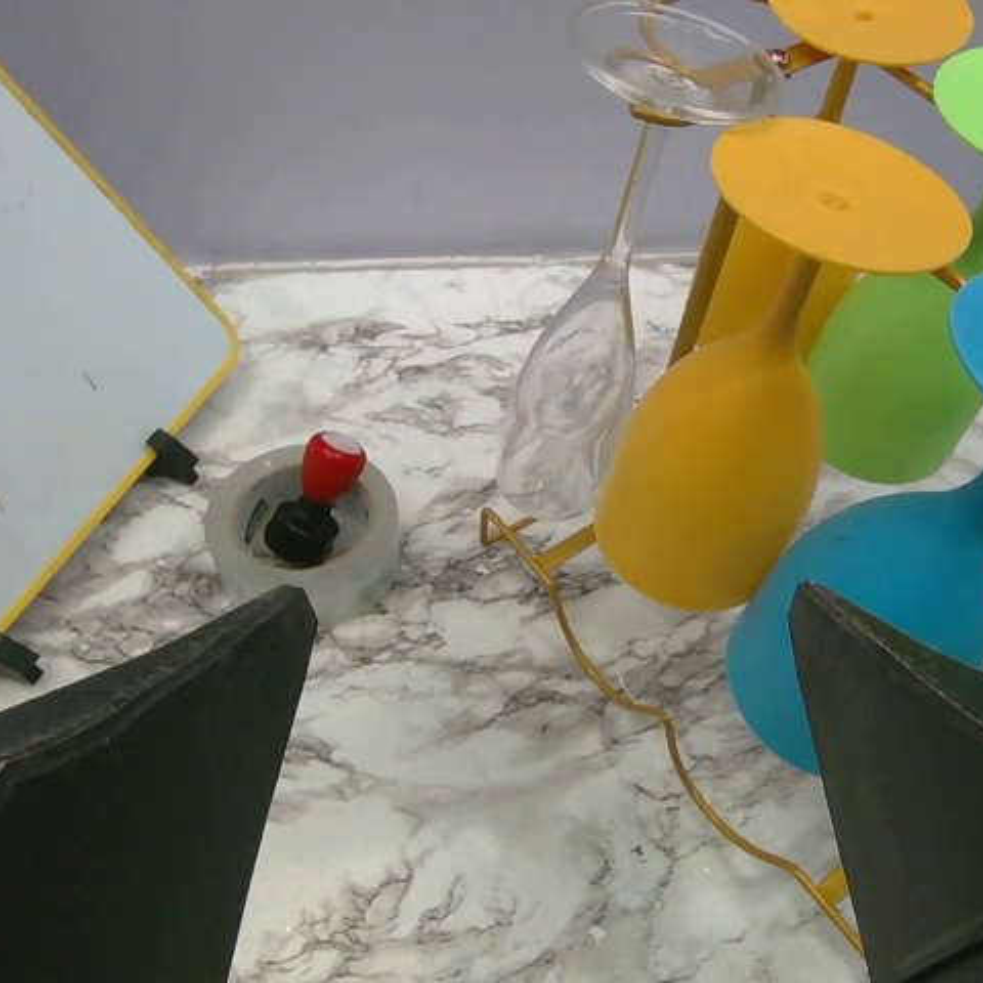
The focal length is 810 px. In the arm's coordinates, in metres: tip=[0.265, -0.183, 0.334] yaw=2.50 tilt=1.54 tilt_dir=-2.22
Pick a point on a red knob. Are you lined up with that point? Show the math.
Red knob: pixel (332, 455)
Where the gripper would land if it went straight down: (467, 933)
Gap right in the picture ≈ -0.102 m
Gap up in the picture ≈ 0.230 m
Picture right, in the arm's axes = (cos(yaw), sin(yaw)) = (cos(2.50), sin(2.50)) = (-0.801, 0.598)
Picture up, in the arm's axes = (-sin(yaw), cos(yaw)) = (-0.598, -0.801)
Move = gap right × picture right + gap up × picture up = -0.102 × (-0.801, 0.598) + 0.230 × (-0.598, -0.801) = (-0.056, -0.245) m
Target = tip + move = (0.265, -0.183) + (-0.056, -0.245) = (0.209, -0.428) m
Length of the move = √((-0.056)² + (-0.245)²) = 0.251 m
Lined up (within 0.02 m)? 0.251 ≥ 0.02, so no
